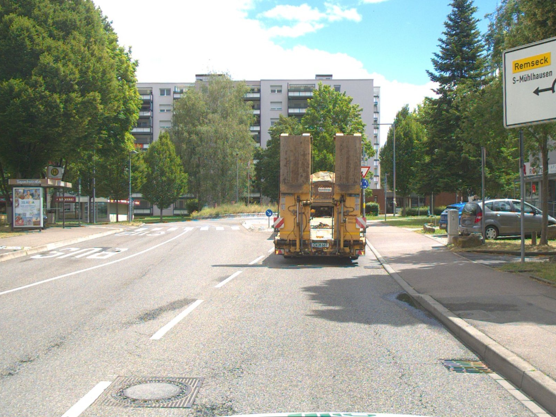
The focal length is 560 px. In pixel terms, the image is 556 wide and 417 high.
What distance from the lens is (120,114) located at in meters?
35.5

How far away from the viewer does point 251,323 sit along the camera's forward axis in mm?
7570

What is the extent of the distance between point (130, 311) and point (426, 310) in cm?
467

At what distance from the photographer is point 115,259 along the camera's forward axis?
16.2 m

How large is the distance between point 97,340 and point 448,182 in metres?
32.4

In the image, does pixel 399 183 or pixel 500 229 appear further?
pixel 399 183

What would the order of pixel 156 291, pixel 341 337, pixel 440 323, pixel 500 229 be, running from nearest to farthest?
pixel 341 337 → pixel 440 323 → pixel 156 291 → pixel 500 229

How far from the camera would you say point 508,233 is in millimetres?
21785

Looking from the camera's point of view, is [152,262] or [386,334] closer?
[386,334]

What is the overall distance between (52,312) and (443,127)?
111ft

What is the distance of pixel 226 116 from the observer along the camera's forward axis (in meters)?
78.5

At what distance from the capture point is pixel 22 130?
28363mm

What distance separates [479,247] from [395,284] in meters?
7.37

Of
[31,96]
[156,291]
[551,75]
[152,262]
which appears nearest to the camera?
[551,75]

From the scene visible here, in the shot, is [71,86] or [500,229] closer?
[500,229]

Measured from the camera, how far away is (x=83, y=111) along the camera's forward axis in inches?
1153

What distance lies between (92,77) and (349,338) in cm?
2594

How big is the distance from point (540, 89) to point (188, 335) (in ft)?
21.6

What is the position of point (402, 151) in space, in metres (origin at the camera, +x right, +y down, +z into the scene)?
(11.71, -5.06, 52.07)

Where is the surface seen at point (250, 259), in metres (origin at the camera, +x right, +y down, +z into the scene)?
(-0.83, 1.45, 16.79)

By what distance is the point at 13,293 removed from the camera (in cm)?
985

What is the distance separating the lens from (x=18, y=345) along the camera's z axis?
249 inches

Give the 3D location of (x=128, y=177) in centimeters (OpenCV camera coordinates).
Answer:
(-1195, -239, 4542)
